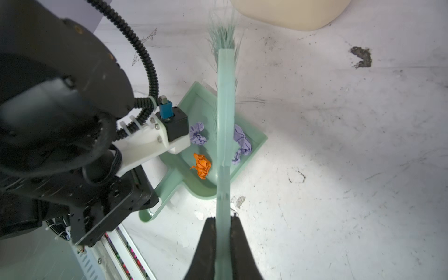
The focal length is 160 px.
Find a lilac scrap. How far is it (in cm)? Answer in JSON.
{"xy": [198, 139], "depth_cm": 26.2}
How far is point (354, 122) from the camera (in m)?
0.199
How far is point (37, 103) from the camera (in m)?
0.073
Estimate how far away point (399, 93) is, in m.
0.188
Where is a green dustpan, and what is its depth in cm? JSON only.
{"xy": [198, 103], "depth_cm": 27.3}
